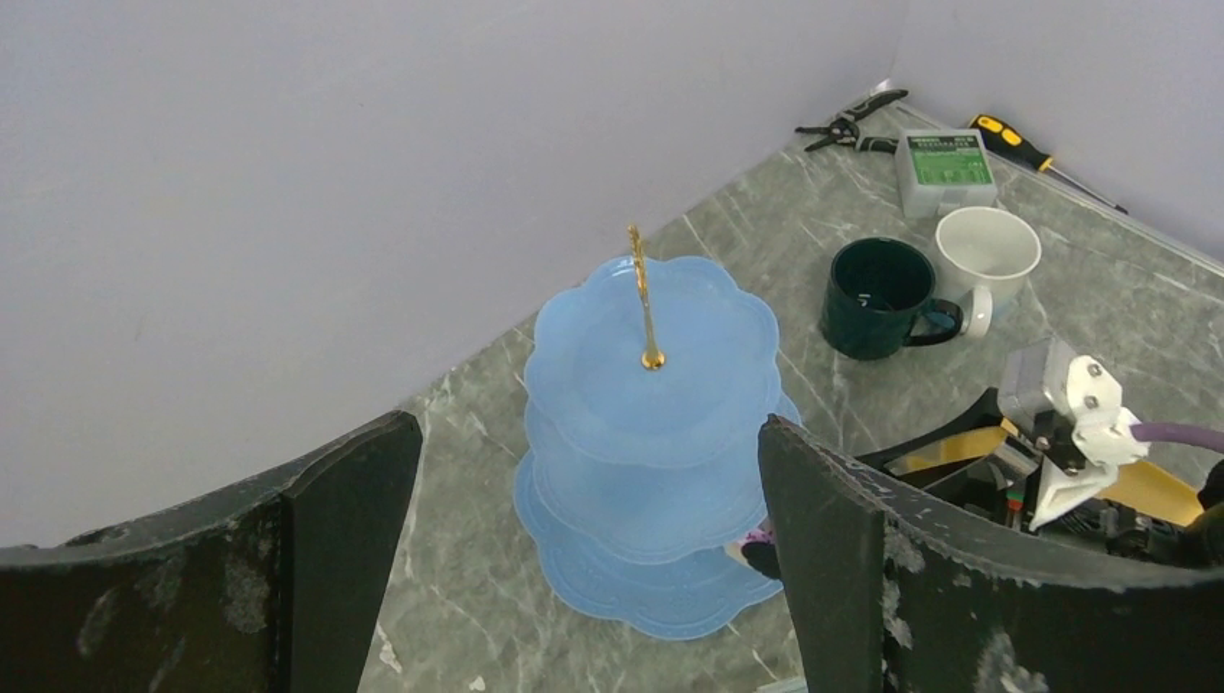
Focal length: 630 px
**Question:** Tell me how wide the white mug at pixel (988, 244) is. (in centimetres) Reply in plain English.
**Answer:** A grasp on the white mug at pixel (988, 244) requires a jaw opening of about 8.4 cm.

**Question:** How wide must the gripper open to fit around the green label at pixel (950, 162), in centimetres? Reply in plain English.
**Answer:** The green label at pixel (950, 162) is approximately 7.6 cm in width.

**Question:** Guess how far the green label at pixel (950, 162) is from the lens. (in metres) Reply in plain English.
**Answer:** In this image, the depth of the green label at pixel (950, 162) is roughly 0.682 m.

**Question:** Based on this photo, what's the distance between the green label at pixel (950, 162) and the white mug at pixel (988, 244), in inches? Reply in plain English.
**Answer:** A straight line from the green label at pixel (950, 162) to the white mug at pixel (988, 244) would be 5.6 in long.

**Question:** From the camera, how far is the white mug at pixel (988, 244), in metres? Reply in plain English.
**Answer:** The camera is separated from the white mug at pixel (988, 244) by 0.588 m.

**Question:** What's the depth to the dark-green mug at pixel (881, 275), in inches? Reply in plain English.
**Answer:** The camera sees the dark-green mug at pixel (881, 275) at a depth of 23.5 in.

